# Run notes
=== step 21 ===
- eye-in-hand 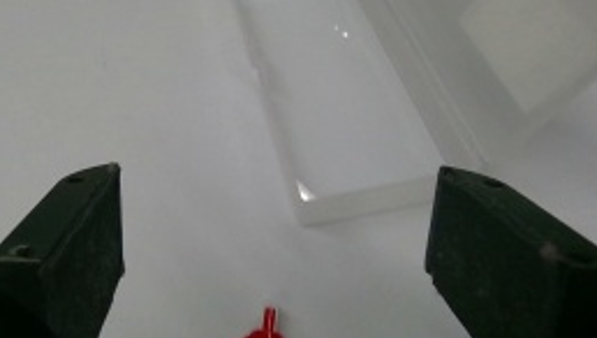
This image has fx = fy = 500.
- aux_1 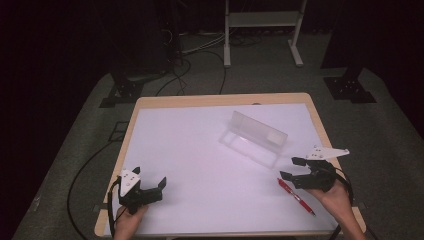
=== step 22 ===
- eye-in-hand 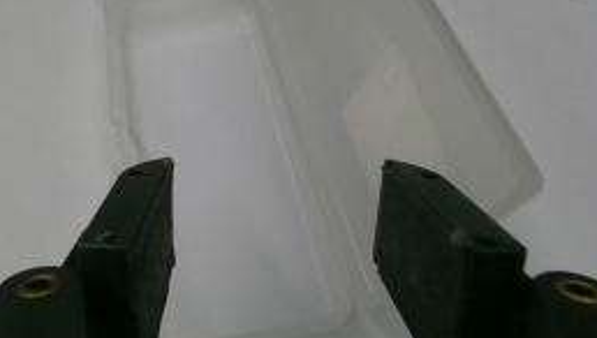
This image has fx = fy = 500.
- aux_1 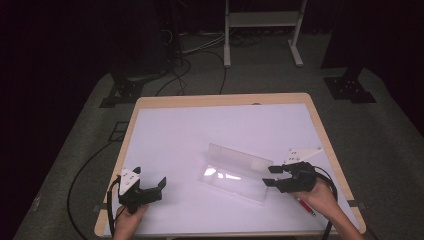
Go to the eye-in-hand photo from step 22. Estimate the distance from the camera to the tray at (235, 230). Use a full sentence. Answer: The depth of the tray at (235, 230) is 0.193 m.
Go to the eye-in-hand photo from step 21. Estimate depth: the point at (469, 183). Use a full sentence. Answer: Measured from the camera, the point at (469, 183) is 0.096 m away.
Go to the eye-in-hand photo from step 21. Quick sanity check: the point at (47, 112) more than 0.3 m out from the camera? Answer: no
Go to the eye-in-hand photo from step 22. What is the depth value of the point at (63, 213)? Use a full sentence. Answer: The point at (63, 213) has a depth from the camera of 0.196 m.
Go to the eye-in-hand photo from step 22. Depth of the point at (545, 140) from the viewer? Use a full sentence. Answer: Looking through the camera, the point at (545, 140) is about 0.216 m away.
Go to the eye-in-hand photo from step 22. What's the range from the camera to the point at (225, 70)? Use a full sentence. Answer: From the lens, the point at (225, 70) is about 0.236 m away.
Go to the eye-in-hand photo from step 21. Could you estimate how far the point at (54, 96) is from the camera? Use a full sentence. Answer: The camera is separated from the point at (54, 96) by 0.240 m.
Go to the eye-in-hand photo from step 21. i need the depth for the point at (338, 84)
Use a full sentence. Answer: The camera depth at the point at (338, 84) is 0.248 m.
